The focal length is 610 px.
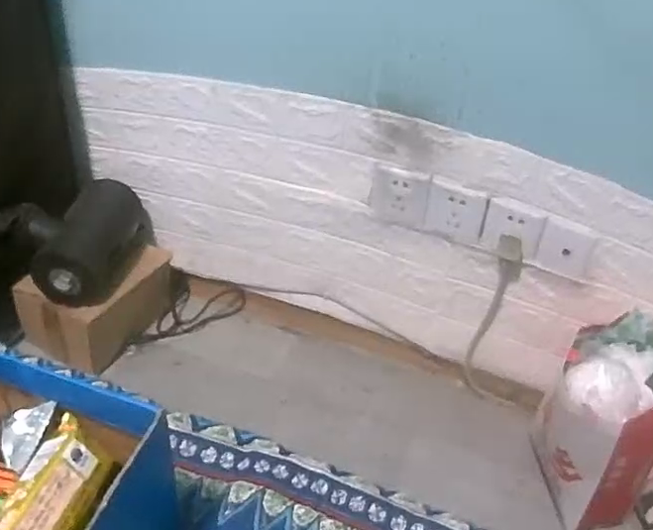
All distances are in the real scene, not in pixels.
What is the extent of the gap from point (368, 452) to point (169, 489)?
1.972 ft

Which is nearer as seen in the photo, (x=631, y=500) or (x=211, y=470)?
(x=211, y=470)

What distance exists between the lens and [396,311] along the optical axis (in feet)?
3.32

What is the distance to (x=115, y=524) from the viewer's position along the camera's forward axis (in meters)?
0.26

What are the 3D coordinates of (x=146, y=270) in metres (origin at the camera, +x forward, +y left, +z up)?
(1.007, 0.303, -0.008)

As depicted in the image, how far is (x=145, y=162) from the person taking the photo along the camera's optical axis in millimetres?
1006

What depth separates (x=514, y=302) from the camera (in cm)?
92.3

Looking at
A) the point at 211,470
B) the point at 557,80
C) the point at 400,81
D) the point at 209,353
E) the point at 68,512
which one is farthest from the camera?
the point at 209,353

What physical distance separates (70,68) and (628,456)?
1.01 meters

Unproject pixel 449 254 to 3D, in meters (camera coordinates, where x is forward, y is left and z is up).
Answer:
(0.921, -0.188, 0.022)

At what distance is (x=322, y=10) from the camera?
2.571ft

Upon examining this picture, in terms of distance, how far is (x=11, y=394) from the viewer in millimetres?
342

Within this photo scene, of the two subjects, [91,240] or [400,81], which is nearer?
[400,81]

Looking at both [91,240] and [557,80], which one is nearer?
[557,80]

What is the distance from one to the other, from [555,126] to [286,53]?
374 millimetres

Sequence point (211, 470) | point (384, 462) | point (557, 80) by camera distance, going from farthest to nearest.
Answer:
point (384, 462) > point (557, 80) > point (211, 470)

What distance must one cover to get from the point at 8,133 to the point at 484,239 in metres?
0.72

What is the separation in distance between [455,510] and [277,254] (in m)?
0.50

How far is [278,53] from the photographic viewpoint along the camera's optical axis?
83.7 centimetres

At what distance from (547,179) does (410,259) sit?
256mm

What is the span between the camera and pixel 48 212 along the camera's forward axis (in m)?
0.96

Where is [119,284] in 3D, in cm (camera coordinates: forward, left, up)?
(96.1, 33.6, -2.9)

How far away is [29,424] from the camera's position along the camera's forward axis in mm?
314
